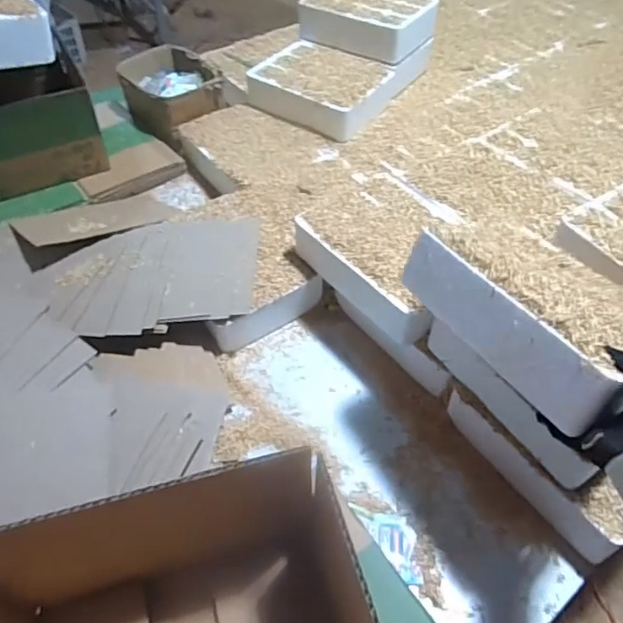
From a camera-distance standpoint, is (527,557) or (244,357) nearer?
(527,557)

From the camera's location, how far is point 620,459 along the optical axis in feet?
1.311

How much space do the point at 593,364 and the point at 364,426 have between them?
13.57 inches

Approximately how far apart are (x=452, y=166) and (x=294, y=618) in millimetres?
675

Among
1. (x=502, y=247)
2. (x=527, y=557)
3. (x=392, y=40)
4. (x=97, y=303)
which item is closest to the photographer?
(x=502, y=247)

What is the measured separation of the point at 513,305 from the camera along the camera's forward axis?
0.485m

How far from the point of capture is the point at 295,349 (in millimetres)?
812

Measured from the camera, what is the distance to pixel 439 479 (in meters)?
0.678

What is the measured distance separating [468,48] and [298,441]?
1086 millimetres

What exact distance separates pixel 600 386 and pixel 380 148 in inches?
27.91

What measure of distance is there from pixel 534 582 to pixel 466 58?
1126 mm

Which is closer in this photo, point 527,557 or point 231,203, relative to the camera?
point 527,557

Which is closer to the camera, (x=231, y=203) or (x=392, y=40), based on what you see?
(x=231, y=203)

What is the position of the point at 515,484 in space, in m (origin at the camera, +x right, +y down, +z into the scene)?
(0.244, 0.206, 0.659)

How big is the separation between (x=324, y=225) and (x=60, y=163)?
51.4 centimetres

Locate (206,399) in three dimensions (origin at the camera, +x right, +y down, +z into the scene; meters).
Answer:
(-0.133, 0.111, 0.699)

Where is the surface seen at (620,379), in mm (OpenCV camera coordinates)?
(243, 54, 431)

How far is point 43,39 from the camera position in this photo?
2.615ft

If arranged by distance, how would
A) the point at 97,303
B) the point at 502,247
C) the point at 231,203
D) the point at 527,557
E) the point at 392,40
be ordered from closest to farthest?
the point at 502,247 → the point at 527,557 → the point at 97,303 → the point at 231,203 → the point at 392,40

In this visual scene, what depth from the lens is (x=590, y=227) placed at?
667 mm

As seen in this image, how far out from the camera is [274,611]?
0.473m

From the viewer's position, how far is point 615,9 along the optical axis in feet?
4.920

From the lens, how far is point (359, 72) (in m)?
1.071
